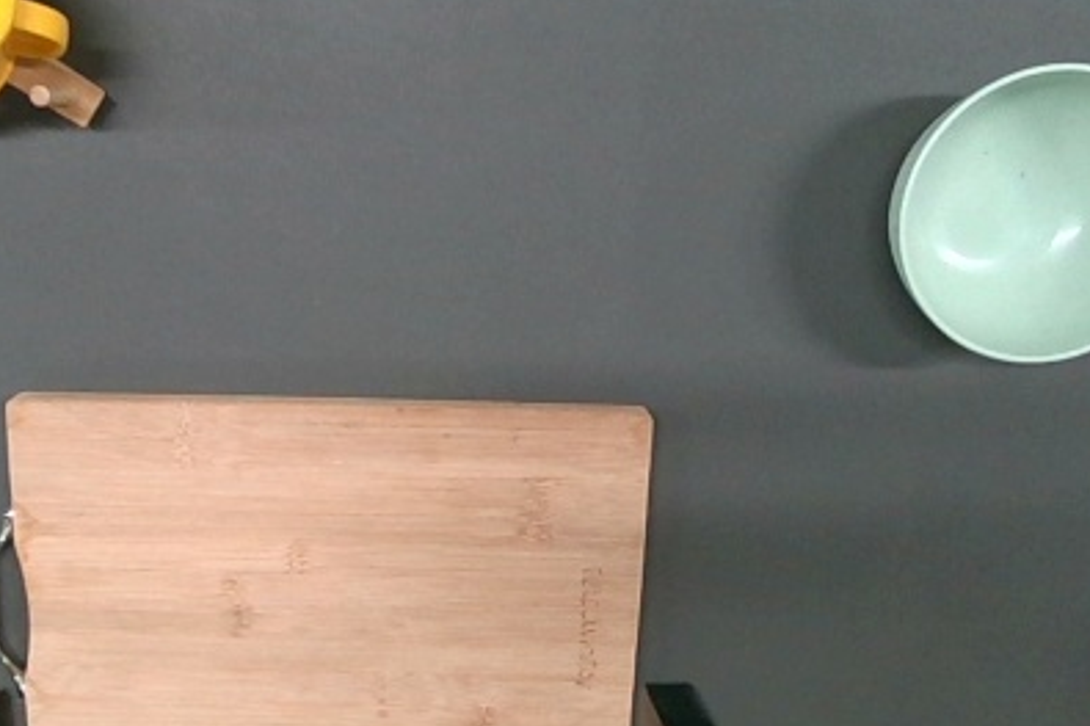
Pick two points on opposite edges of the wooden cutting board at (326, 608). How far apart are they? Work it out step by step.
Real size ≈ 32.3 cm
Endpoints: (29, 601), (636, 616)
Size in pixels = √((636 - 29)² + (616 - 601)²) = 607 px
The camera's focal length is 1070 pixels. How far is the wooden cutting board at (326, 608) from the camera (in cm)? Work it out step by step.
Depth = focal length × real size / size in pixels = 1070 × 32.3 / 607 = 56.9 cm
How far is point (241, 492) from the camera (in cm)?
55.5
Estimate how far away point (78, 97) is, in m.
0.507
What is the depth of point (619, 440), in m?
0.545
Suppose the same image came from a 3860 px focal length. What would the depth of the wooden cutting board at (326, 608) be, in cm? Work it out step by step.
Depth = focal length × real size / size in pixels = 3860 × 32.3 / 607 = 205.4 cm
